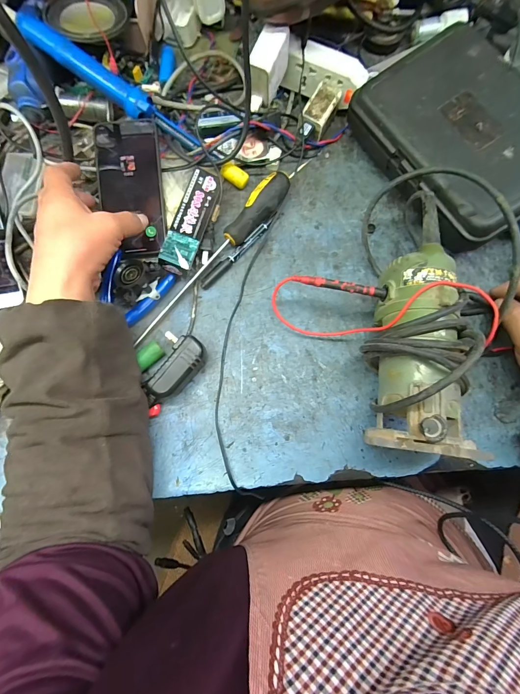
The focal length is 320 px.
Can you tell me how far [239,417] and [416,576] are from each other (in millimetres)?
205

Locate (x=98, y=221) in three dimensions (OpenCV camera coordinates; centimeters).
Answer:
(-15.1, -11.8, 29.9)

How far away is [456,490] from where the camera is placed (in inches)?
20.81

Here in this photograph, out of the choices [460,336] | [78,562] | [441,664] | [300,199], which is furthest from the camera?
[300,199]

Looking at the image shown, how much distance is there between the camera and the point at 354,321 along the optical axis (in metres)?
0.38

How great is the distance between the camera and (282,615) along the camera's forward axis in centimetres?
20.8

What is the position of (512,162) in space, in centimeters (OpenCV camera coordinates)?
(26.9, -19.7, 34.0)

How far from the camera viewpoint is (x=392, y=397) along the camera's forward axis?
28.6 cm

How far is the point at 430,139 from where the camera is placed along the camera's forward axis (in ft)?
1.15

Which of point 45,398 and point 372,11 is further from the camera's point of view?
point 372,11

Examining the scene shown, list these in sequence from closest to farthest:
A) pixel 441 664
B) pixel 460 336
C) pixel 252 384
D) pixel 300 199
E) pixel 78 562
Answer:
pixel 441 664, pixel 78 562, pixel 460 336, pixel 252 384, pixel 300 199

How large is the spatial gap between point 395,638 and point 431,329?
22.1 centimetres

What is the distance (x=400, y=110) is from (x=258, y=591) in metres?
0.49

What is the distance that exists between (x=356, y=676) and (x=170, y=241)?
0.38 meters

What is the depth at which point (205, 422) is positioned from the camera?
0.35 meters

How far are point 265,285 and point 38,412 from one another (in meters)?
0.26

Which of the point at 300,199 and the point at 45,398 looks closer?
the point at 45,398

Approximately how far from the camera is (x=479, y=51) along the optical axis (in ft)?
1.17

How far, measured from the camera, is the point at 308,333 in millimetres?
371

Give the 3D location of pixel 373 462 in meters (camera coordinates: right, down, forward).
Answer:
(0.120, 0.122, 0.337)

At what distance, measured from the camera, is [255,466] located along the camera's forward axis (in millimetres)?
339

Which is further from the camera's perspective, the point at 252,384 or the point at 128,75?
the point at 128,75

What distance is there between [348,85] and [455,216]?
8.51 inches
